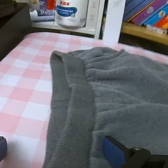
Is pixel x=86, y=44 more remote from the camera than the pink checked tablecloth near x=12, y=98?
yes
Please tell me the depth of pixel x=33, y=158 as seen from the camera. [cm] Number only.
14.2
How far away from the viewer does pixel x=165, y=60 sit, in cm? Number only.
40.4
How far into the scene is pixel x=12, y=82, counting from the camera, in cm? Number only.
22.9
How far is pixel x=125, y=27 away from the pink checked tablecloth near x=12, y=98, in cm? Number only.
34.9
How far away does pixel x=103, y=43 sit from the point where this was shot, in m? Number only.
0.412
